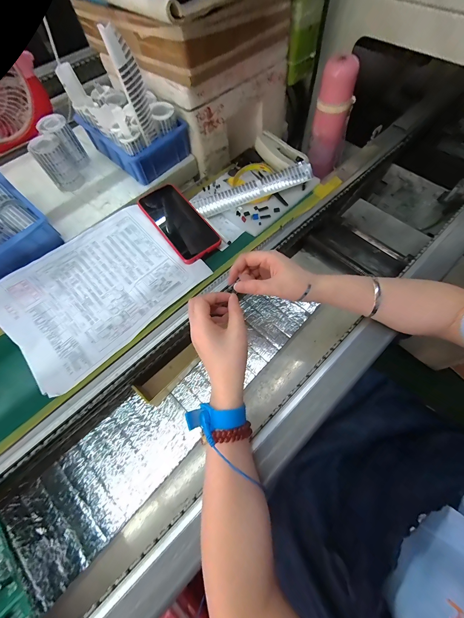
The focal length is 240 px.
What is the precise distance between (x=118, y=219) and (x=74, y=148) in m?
0.183

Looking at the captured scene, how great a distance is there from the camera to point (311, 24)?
1.487 ft

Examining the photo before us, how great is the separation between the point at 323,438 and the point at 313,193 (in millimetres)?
462

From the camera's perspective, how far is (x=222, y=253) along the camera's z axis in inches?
17.07

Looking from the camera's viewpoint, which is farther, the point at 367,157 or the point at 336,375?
the point at 367,157

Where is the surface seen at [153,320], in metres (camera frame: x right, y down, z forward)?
(-0.121, 0.017, 0.374)

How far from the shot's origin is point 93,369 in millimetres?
351

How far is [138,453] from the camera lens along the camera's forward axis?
40.3cm

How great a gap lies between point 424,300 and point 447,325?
0.145 ft

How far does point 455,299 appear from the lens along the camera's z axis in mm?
312

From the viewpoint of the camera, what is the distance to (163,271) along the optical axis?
40.8 cm

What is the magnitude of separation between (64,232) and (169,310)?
24.5 centimetres

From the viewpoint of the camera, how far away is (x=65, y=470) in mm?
397

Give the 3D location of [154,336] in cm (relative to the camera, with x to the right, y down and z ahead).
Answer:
(-12.0, 4.3, 37.6)

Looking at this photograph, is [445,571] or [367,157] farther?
[367,157]

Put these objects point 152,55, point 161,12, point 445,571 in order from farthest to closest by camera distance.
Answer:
point 152,55, point 161,12, point 445,571

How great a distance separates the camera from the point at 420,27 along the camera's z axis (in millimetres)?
424

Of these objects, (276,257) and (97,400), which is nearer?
(276,257)

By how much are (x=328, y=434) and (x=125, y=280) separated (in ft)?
1.461

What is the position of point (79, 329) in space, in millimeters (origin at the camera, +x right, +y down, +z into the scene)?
(-235, 32, 375)

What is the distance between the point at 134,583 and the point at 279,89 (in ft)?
2.663

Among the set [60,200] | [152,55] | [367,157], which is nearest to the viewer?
[152,55]

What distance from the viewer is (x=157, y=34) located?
0.360 m
